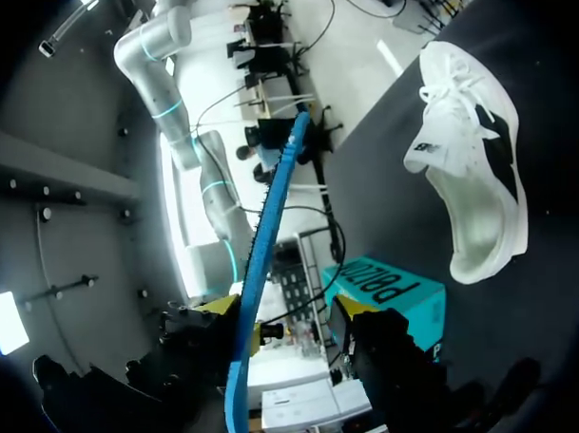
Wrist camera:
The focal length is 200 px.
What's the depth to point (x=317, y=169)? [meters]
3.185 m
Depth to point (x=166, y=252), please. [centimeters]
268.6 cm
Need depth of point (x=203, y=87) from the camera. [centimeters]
309.1 cm
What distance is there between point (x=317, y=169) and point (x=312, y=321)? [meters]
2.465 m
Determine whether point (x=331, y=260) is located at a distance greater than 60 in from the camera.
yes
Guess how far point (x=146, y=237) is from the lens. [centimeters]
265.1 cm
